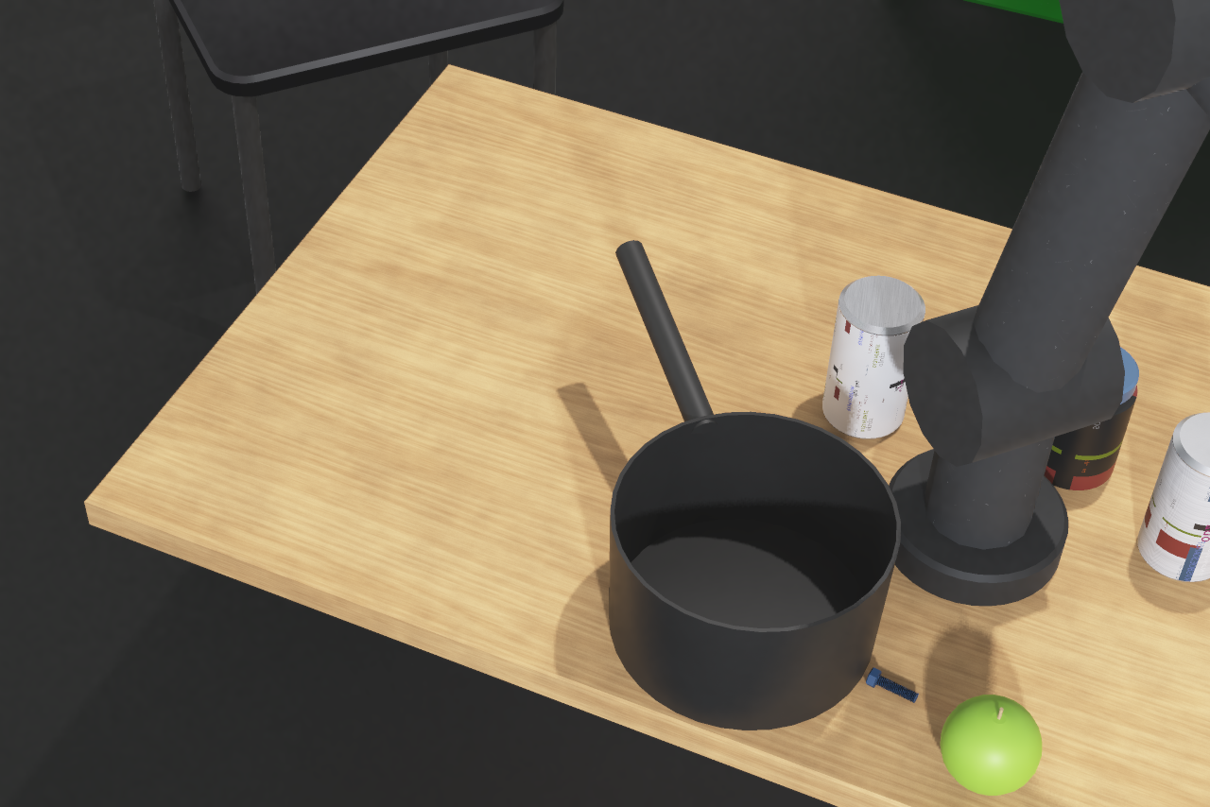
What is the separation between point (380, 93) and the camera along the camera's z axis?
118.84 inches

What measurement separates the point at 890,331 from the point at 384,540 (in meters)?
0.410

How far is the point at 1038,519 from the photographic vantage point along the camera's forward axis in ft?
4.877

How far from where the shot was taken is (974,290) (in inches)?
67.45

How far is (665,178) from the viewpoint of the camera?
5.923 feet

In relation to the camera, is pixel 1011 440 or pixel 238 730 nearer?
pixel 1011 440

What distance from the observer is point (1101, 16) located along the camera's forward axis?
1.080 m

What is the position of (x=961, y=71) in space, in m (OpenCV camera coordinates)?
(0.554, -0.516, 3.106)

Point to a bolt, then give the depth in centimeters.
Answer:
(890, 685), 140.8 centimeters

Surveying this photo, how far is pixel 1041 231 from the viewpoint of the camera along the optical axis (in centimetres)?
122.9

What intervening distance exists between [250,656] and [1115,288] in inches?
51.33

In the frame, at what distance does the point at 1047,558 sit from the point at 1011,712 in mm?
169

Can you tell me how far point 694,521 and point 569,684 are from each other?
0.173m

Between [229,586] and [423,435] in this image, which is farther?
[229,586]

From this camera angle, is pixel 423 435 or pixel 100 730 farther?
pixel 100 730

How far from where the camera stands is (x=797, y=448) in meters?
1.454

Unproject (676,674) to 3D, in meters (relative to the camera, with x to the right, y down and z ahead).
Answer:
(0.049, 0.185, 1.365)

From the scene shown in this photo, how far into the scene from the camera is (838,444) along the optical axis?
56.22 inches
